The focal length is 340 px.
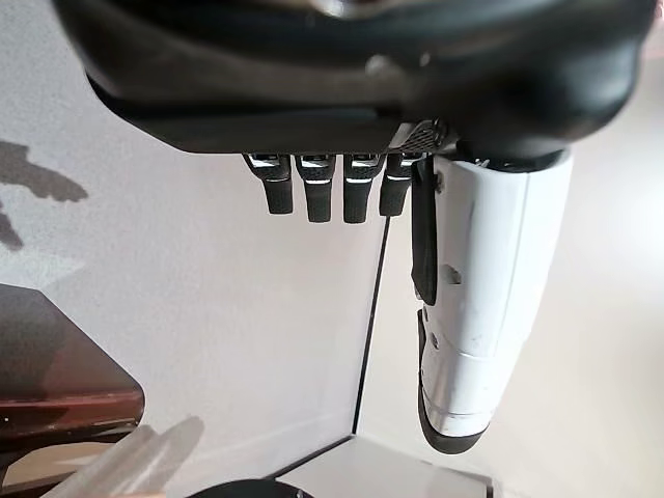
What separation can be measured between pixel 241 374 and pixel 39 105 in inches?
29.66

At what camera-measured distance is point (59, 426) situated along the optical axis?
30.1 centimetres

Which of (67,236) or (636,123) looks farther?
(636,123)

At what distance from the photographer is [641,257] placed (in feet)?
3.398

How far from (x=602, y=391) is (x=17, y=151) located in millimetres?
1555

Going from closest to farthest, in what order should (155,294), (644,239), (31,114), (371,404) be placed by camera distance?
(31,114), (155,294), (644,239), (371,404)

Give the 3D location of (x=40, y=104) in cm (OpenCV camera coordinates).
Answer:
(-47.1, -21.7, 51.3)

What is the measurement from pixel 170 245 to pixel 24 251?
242 millimetres

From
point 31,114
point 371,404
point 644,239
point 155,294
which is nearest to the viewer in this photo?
point 31,114

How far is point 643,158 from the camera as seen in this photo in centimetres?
105.2

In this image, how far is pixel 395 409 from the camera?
1.437m

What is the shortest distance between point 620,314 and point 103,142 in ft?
4.736

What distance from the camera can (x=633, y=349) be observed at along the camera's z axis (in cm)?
102.6

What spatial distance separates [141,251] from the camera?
2.215ft

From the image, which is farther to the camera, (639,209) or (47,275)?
(639,209)

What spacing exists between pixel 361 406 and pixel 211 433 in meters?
0.818

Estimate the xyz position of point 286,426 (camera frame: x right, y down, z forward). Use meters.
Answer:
(-0.193, 0.635, 1.150)

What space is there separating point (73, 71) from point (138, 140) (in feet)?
0.460

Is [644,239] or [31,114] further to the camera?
[644,239]

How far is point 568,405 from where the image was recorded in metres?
1.094

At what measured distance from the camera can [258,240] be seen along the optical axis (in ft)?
3.102

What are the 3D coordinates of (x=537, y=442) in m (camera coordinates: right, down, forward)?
(0.667, 0.680, 1.132)

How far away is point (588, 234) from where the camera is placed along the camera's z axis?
1.098m
